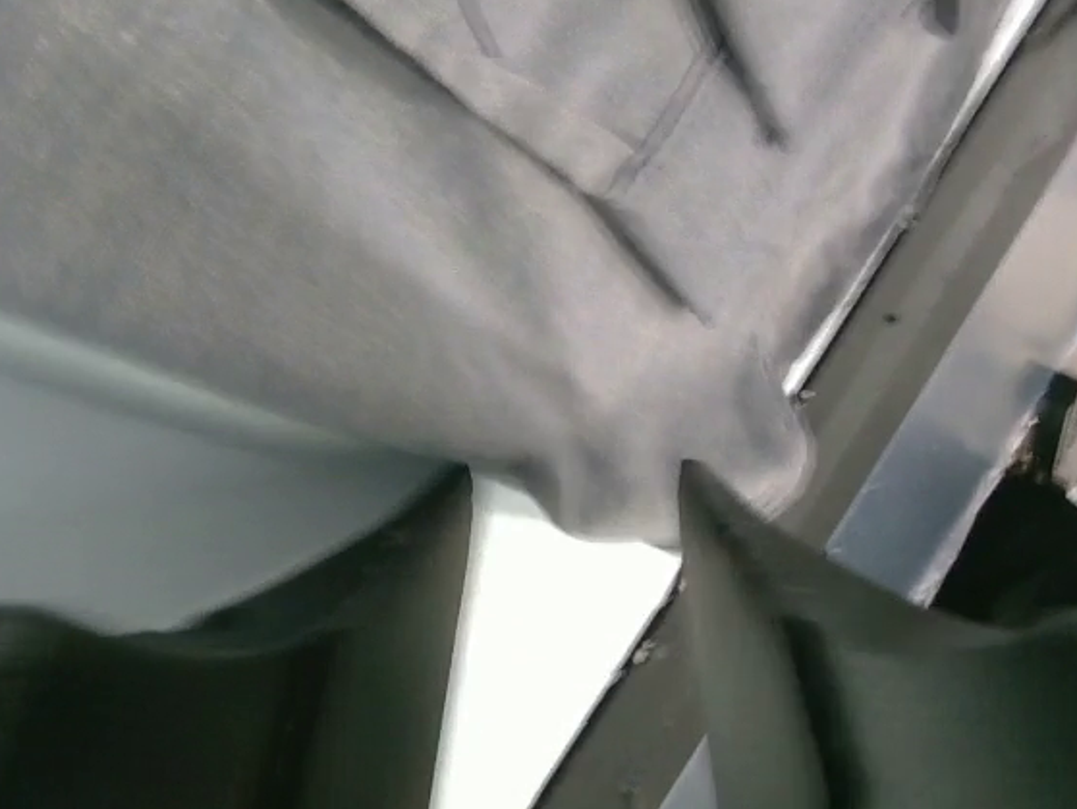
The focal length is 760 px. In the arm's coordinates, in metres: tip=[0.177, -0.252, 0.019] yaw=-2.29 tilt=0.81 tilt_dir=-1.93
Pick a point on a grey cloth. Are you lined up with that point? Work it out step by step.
Grey cloth: pixel (614, 460)
Going straight down, the gripper lands at: (538, 443)
Gap right in the picture ≈ 0.020 m
Gap up in the picture ≈ -0.015 m
Picture right, in the arm's axes = (cos(yaw), sin(yaw)) = (cos(-2.29), sin(-2.29)) = (-0.659, -0.752)
Picture up, in the arm's axes = (-sin(yaw), cos(yaw)) = (0.752, -0.659)
Move = gap right × picture right + gap up × picture up = 0.020 × (-0.659, -0.752) + (-0.015) × (0.752, -0.659) = (-0.024, -0.005) m
New position = tip + move = (0.177, -0.252) + (-0.024, -0.005) = (0.153, -0.257) m
Length of the move = √((-0.024)² + (-0.005)²) = 0.025 m
Lined up (within 0.02 m)? 0.025 ≥ 0.02, so no
